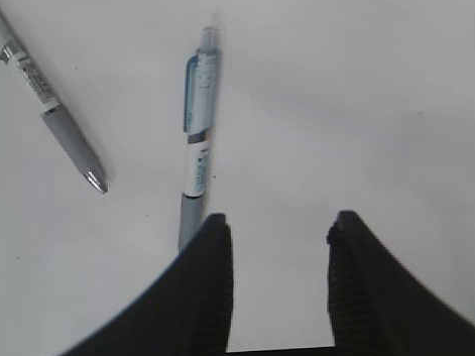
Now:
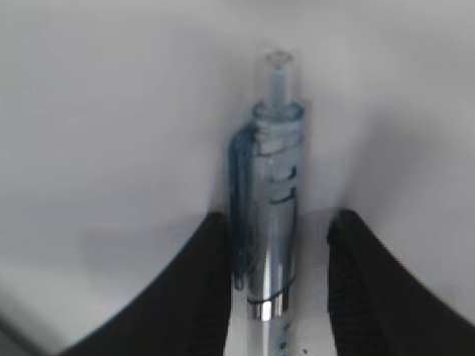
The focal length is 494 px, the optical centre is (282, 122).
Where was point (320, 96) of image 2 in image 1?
[227, 48]
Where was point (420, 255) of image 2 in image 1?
[268, 132]
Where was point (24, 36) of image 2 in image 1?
[117, 6]
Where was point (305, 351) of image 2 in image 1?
[213, 176]
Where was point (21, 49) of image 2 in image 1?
[115, 11]
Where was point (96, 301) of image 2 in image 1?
[123, 130]
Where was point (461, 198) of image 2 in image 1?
[286, 106]
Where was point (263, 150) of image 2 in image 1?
[199, 64]
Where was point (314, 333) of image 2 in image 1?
[218, 167]
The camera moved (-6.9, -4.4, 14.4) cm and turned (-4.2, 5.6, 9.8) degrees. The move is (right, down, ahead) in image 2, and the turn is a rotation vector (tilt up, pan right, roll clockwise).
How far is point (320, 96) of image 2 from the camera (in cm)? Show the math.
Same point in image 1: (227, 48)
Lens distortion: small
With the camera's turn undone = (227, 48) rotated by (4.2, -5.6, -9.8) degrees = (161, 24)
Shift in x = 161 - 320 = -159 px
Pixels from centre = 161 - 282 = -121 px
Depth = (focal length × move right - pixels from centre × move ahead) / shift = (494 × (-6.9) - (-121) × 14.4) / (-159) = (-3408.6 - (-1742.4)) / (-159) = -1666.2 / (-159) = 10.5 cm
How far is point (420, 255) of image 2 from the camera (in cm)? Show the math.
Same point in image 1: (268, 132)
Lens distortion: small
With the camera's turn undone = (268, 132) rotated by (4.2, -5.6, -9.8) degrees = (218, 102)
Shift in x = 218 - 420 = -202 px
Pixels from centre = 218 - 282 = -64 px
Depth = (focal length × move right - pixels from centre × move ahead) / shift = (494 × (-6.9) - (-64) × 14.4) / (-202) = (-3408.6 - (-921.6)) / (-202) = -2487 / (-202) = 12.3 cm
